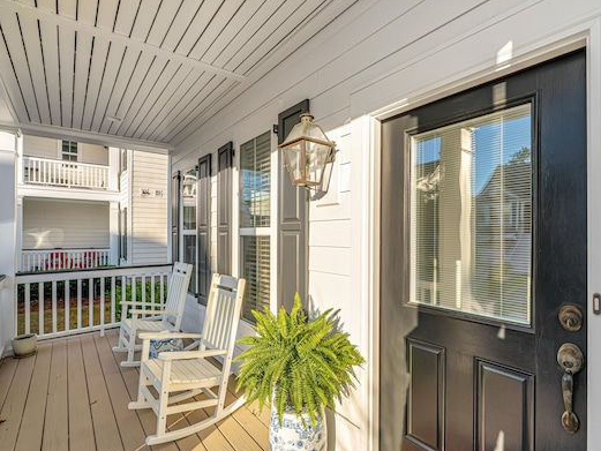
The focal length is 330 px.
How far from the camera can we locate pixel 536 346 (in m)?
1.22

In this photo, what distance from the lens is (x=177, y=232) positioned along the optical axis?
526 cm

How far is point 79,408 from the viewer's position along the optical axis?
8.92 feet

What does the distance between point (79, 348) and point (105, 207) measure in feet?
26.2

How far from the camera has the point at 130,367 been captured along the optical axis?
3557mm

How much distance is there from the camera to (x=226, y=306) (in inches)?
112

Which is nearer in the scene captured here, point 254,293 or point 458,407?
point 458,407

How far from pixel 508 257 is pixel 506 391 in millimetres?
541

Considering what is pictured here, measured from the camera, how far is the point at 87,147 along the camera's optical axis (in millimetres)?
10291

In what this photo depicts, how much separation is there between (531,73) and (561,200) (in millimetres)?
508

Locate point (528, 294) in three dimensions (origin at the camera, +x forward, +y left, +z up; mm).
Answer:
(1262, -892, -270)

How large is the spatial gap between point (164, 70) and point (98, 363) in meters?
3.07

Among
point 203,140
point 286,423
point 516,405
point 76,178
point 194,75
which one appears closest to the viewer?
point 516,405

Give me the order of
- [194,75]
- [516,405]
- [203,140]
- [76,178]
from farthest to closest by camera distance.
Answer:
1. [76,178]
2. [203,140]
3. [194,75]
4. [516,405]

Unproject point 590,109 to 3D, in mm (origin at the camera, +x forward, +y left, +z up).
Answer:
(1054, -939, 377)

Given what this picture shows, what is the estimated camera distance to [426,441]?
5.27ft

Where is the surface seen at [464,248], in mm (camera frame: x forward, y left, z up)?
(1494, -749, -106)

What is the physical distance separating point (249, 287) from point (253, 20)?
87.5 inches

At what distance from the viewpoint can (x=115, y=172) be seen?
31.5 feet

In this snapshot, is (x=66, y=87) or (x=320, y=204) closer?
(x=320, y=204)

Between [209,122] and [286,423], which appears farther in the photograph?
[209,122]

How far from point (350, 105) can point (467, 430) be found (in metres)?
1.78

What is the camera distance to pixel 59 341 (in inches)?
173
